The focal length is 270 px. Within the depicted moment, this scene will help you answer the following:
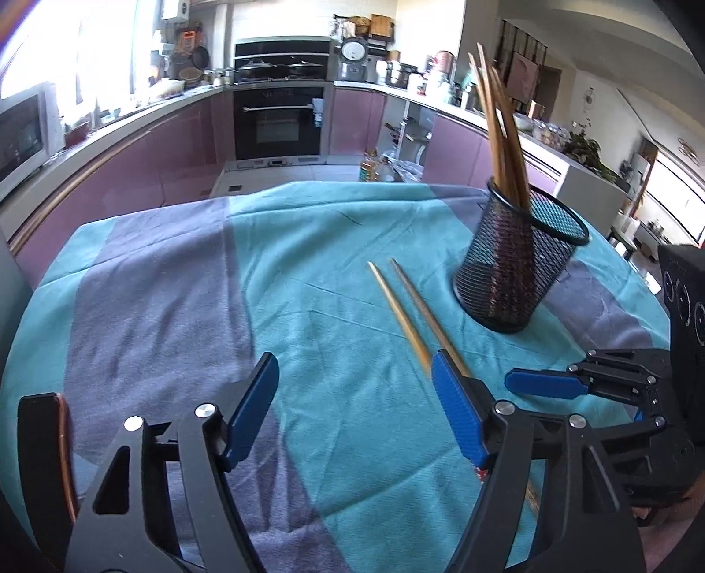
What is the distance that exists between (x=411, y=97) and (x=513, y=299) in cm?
163.4

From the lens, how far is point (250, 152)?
2.08 meters

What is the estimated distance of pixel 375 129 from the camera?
6.936 feet

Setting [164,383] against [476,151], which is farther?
[476,151]

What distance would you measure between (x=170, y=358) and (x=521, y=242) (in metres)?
0.25

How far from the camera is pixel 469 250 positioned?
210 mm

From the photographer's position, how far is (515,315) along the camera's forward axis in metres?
0.19

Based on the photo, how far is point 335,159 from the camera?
2341mm

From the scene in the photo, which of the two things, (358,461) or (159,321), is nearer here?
(358,461)

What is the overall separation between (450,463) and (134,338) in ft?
0.74

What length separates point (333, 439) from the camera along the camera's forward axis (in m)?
0.13

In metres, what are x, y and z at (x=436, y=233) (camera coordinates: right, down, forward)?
(0.090, -0.056, 0.285)

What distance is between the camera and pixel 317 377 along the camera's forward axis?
156mm

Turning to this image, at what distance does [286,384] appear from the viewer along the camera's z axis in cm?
15.0

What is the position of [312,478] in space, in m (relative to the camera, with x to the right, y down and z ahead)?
(-0.021, 0.099, 0.112)

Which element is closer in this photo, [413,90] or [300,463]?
[300,463]

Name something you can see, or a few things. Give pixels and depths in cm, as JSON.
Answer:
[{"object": "cloth-covered table", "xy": [176, 287], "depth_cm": 18.6}, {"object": "oven", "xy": [278, 119], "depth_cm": 193.7}]

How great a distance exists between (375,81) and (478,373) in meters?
2.73
